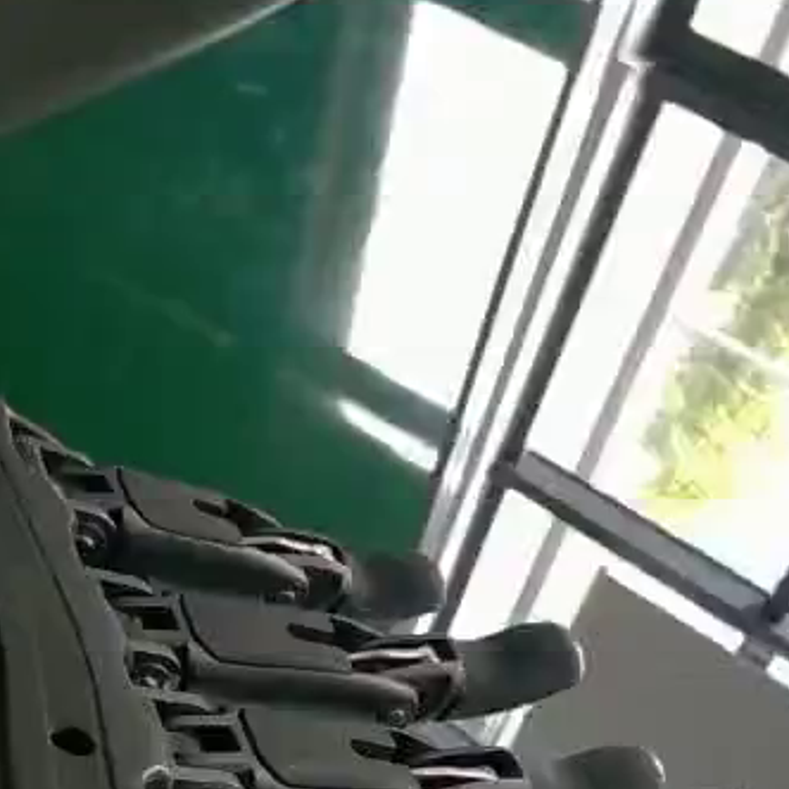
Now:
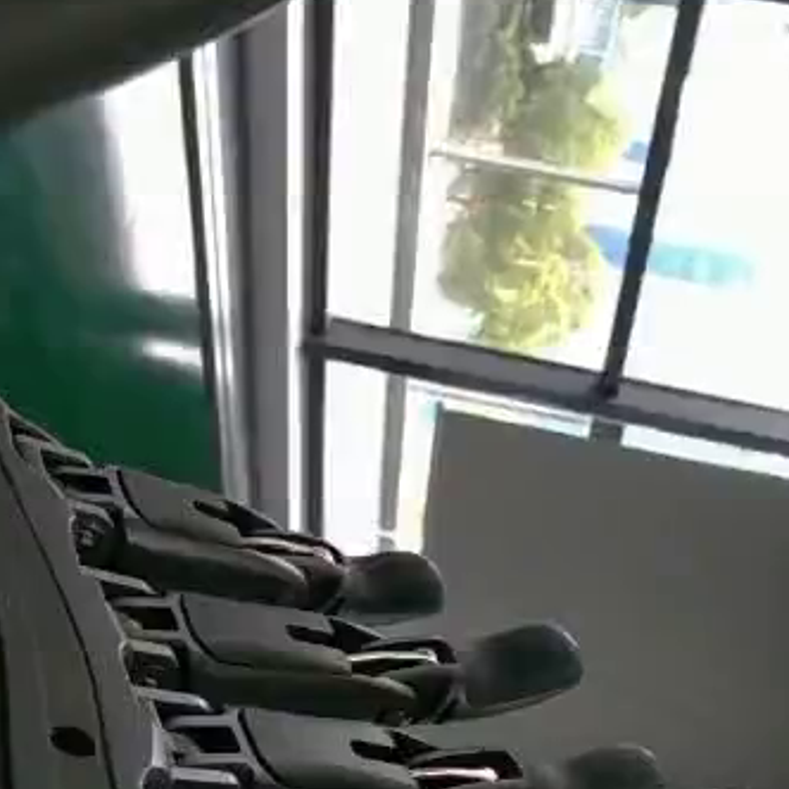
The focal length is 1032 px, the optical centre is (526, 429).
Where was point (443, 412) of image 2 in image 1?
[602, 577]
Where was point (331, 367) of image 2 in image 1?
[510, 496]
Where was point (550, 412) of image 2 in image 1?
[705, 616]
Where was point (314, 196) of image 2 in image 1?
[553, 332]
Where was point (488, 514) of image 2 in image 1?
[607, 689]
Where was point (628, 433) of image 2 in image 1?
[776, 664]
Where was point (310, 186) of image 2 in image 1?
[552, 323]
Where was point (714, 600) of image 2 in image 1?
out of view
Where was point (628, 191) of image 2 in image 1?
out of view
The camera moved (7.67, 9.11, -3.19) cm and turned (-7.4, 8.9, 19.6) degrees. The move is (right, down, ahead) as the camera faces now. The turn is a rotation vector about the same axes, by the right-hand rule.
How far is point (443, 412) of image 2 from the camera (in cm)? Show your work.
Match in image 1: (602, 577)
Lens distortion: small
Without the rotation = (602, 577) rotated by (7.4, -8.9, -19.6) degrees = (467, 438)
Disparity in y = 438 - 412 = 26 px
Pixels from centre = 438 - 429 = 9 px
Depth = (focal length * move down - pixels from centre * move ahead) / disparity = (1032 * 9.11 - 9 * (-3.19)) / 26 = (9401.52 - (-28.71)) / 26 = 9430.23 / 26 = 362.7 cm
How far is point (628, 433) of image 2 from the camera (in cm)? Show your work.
Match in image 1: (776, 664)
Lens distortion: small
Without the rotation = (776, 664) rotated by (7.4, -8.9, -19.6) degrees = (650, 459)
Disparity in y = 459 - 433 = 26 px
Pixels from centre = 459 - 429 = 30 px
Depth = (focal length * move down - pixels from centre * move ahead) / disparity = (1032 * 9.11 - 30 * (-3.19)) / 26 = (9401.52 - (-95.7)) / 26 = 9497.22 / 26 = 365.3 cm
